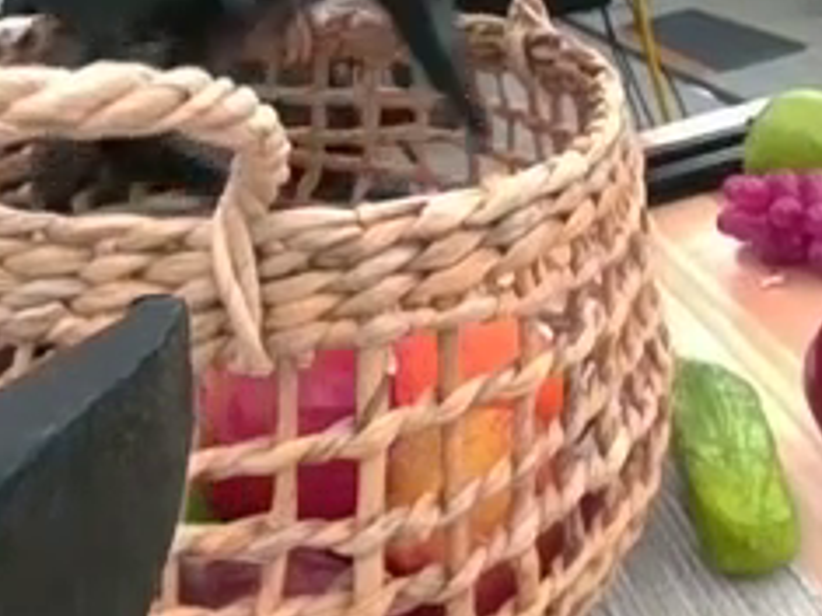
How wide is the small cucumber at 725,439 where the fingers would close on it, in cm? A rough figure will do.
About 3 cm across.
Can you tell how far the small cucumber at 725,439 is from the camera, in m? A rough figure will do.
The small cucumber at 725,439 sits about 0.42 m away.
